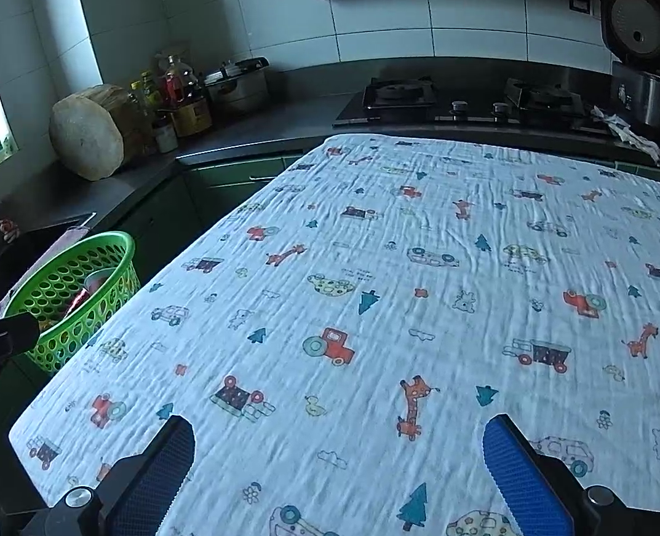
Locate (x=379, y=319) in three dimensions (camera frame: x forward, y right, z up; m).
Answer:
(0.327, 0.044, -0.045)

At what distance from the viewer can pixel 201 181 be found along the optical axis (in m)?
1.016

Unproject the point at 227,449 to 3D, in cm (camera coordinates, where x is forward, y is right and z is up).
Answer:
(24.6, -7.6, -13.0)

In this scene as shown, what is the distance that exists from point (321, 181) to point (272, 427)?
422 mm

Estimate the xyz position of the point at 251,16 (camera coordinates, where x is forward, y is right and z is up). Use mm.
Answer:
(1159, -286, 942)

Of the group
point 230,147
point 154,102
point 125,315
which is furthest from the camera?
point 154,102

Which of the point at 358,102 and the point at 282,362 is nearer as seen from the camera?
the point at 282,362

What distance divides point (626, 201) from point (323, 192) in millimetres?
463

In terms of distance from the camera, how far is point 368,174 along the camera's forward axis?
0.586 metres

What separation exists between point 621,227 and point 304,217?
0.425 m

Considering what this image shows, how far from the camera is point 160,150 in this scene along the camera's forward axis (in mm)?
1056

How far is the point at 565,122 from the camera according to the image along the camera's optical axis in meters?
0.821

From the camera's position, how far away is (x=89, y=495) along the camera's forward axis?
6.0 centimetres

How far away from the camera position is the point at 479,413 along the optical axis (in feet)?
0.773

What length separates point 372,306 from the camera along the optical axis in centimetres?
34.2

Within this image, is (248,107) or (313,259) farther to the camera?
(248,107)

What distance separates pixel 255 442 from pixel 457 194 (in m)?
0.403

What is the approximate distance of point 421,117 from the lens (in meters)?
0.899

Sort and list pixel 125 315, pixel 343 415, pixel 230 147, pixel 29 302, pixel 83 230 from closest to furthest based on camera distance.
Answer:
pixel 343 415, pixel 125 315, pixel 29 302, pixel 83 230, pixel 230 147

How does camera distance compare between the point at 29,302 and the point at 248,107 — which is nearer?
the point at 29,302

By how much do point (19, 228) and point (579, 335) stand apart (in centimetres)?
133.1

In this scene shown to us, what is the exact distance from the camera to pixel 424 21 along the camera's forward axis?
41.85 inches

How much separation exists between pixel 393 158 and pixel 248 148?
18.13 inches
